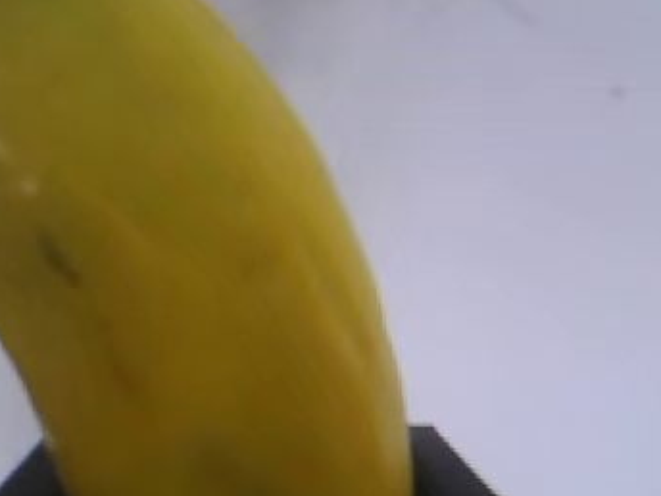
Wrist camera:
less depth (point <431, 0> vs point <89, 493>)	point <89, 493>
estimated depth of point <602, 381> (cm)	26.8
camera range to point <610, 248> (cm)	25.9
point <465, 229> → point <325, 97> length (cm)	4.9
